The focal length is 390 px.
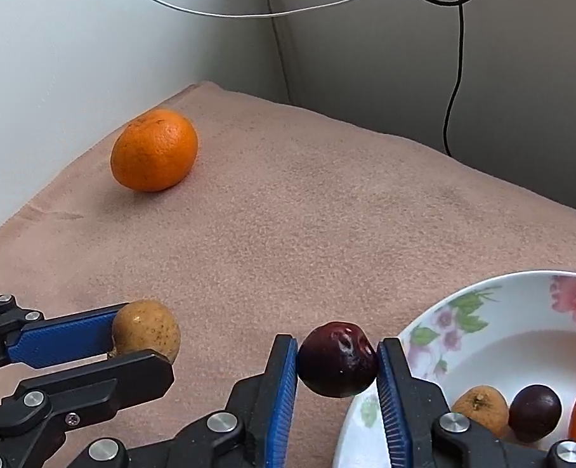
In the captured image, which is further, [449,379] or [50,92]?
[50,92]

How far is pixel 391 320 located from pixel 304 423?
0.216 ft

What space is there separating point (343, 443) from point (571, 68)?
1.104ft

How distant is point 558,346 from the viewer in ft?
0.46

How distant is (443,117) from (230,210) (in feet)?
0.85

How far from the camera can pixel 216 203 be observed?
280 mm

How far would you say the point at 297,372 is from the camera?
0.11 meters

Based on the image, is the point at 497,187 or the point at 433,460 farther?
the point at 497,187

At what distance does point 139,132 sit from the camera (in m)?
0.28

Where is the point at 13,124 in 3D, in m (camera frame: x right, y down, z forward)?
(-0.268, -0.106, 0.297)

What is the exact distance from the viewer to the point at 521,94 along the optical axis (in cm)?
30.1

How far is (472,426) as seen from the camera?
7.1 centimetres

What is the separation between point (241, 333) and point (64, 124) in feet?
0.98

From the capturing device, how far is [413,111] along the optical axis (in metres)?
0.41

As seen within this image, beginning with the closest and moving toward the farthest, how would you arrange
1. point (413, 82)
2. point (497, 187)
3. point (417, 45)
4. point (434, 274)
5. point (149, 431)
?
point (149, 431)
point (434, 274)
point (497, 187)
point (417, 45)
point (413, 82)

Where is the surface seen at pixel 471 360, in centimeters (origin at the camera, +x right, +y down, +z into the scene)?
(7.8, 5.4, 14.8)

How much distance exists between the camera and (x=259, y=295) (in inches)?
8.60

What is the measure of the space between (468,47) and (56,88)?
0.40 metres

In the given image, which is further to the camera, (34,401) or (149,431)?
(149,431)

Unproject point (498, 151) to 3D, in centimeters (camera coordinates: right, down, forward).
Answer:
(21.8, -8.9, 35.9)

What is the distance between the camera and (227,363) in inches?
7.62

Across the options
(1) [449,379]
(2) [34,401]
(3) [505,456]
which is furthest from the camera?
(1) [449,379]

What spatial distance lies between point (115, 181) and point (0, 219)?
0.454 feet
